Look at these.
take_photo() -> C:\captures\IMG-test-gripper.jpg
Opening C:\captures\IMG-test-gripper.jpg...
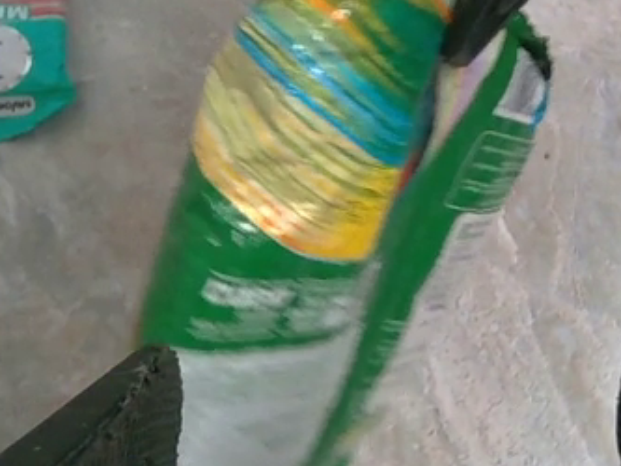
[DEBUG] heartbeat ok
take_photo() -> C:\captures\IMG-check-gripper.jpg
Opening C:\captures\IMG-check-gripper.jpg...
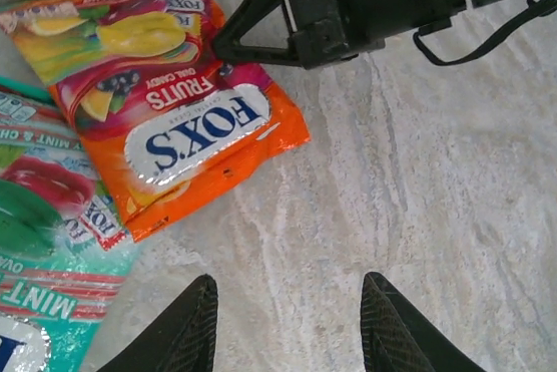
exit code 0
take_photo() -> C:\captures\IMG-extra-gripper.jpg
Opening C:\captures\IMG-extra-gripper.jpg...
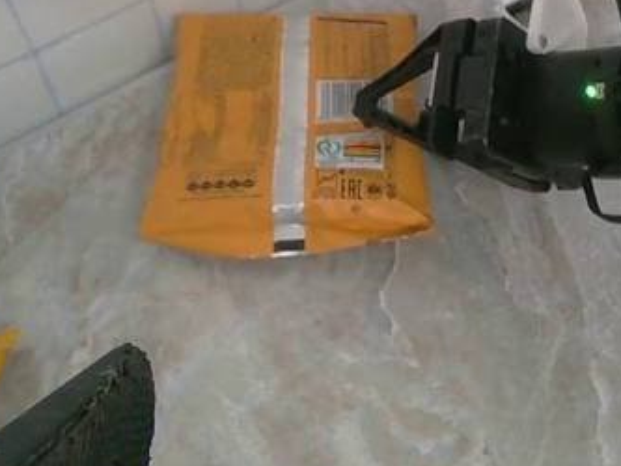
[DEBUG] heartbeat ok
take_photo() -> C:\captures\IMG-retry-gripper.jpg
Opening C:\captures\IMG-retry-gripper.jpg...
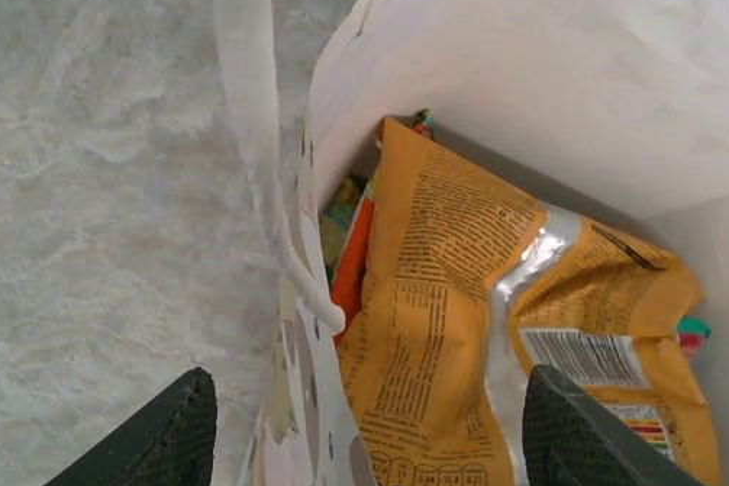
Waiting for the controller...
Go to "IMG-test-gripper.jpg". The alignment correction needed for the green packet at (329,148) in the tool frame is 1.2 cm to the left and 1.5 cm up.
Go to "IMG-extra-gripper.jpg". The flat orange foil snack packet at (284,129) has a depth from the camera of 41.5 cm.
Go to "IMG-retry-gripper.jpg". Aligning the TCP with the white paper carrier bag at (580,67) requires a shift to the right.
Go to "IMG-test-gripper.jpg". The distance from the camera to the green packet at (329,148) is 12.1 cm.
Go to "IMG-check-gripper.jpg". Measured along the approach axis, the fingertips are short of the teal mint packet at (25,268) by 7.5 cm.
